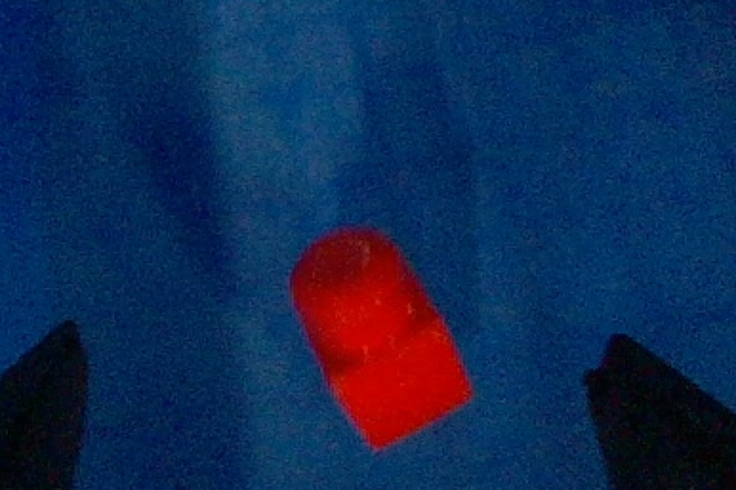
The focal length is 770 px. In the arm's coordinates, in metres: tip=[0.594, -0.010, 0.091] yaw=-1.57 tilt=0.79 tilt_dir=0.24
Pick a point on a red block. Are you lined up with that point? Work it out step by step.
Red block: pixel (418, 363)
Where the gripper would land if lowered straight down: (384, 356)
Offset right in the image ≈ 0.007 m
Offset up in the image ≈ -0.002 m
Image right, in the arm's axes = (cos(yaw), sin(yaw)) = (cos(-1.57), sin(-1.57)) = (0.001, -1.000)
Image up, in the arm's axes = (-sin(yaw), cos(yaw)) = (1.000, 0.001)
Move = offset right · image right + offset up · image up = 0.007 · (0.001, -1.000) + (-0.002) · (1.000, 0.001) = (-0.002, -0.007) m
New position = tip + move = (0.594, -0.010) + (-0.002, -0.007) = (0.592, -0.017) m
Distance to move = √((-0.002)² + (-0.007)²) = 0.007 m
Lined up (within 0.02 m)? 0.007 < 0.02, so yes
